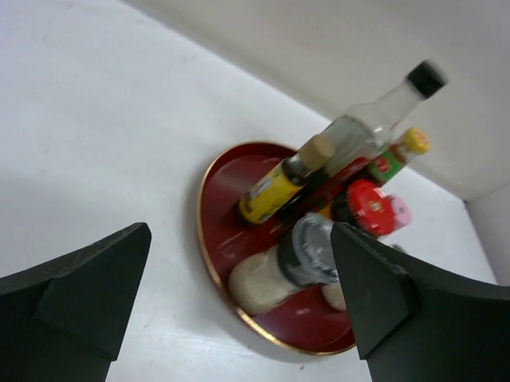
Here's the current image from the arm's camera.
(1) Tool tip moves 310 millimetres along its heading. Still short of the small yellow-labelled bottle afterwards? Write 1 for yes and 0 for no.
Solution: 0
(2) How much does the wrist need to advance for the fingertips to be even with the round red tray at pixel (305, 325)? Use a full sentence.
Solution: Depth-wise, along the approach, the round red tray lies in front of the fingers by 33 millimetres.
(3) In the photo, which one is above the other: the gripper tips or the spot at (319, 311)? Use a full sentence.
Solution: In the photo, the gripper tips are above the spot at (319, 311).
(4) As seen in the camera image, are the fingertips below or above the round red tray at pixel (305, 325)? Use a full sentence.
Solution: The fingertips appear above the round red tray at pixel (305, 325) in the camera image.
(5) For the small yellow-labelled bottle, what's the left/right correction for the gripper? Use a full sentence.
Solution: Compared with the fingertips, the small yellow-labelled bottle sits off to the side by 43 millimetres right.
